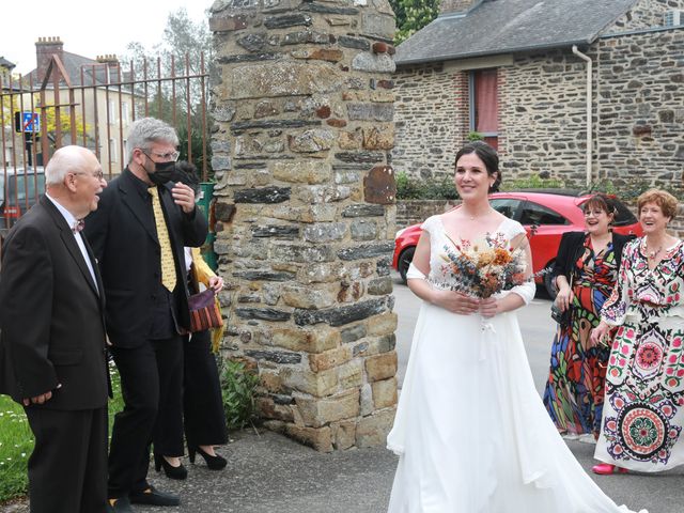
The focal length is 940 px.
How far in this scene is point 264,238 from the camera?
6.79 meters

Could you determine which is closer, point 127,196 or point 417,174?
point 127,196

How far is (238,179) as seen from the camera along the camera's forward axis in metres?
6.91

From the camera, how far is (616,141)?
75.3ft

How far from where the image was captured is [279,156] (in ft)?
22.0

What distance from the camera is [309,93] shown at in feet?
21.5

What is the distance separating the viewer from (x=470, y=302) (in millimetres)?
5043

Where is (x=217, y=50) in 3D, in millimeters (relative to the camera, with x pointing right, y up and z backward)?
(-924, 1528, -6992)

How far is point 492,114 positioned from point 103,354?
2166cm

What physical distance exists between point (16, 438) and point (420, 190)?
687 inches

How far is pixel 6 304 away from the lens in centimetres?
428

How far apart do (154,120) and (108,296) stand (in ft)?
3.48

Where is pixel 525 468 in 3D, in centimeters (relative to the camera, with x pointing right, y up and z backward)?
(97, -112, -497)

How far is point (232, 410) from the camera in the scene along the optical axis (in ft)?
22.3

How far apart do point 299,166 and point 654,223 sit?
2.54m

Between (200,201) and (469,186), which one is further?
(200,201)

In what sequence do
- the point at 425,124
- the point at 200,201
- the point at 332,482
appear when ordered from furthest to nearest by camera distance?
the point at 425,124, the point at 200,201, the point at 332,482

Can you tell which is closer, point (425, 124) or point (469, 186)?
point (469, 186)

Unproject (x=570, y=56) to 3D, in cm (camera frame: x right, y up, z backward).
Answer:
(566, 497, -2334)

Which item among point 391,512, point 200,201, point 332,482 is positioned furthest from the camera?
point 200,201

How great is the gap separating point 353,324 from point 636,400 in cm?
210

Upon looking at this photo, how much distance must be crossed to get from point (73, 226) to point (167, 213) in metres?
1.00

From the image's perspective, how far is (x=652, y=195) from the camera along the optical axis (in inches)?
264
